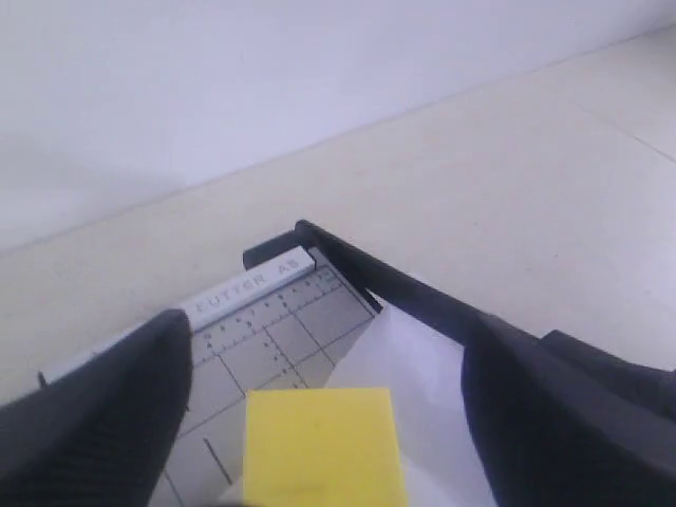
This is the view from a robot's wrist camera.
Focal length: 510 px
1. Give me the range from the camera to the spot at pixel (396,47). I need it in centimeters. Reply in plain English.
Looking through the camera, the spot at pixel (396,47) is about 47.3cm away.
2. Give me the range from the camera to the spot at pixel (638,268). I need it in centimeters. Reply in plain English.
Looking through the camera, the spot at pixel (638,268) is about 40.9cm away.
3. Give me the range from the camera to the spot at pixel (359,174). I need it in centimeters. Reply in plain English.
Looking through the camera, the spot at pixel (359,174) is about 46.5cm away.
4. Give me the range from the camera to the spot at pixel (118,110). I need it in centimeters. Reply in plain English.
Looking through the camera, the spot at pixel (118,110) is about 35.5cm away.
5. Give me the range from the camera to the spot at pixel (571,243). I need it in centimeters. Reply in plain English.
Looking through the camera, the spot at pixel (571,243) is about 42.3cm away.
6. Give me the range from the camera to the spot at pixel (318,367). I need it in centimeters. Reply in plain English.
Looking through the camera, the spot at pixel (318,367) is about 28.9cm away.
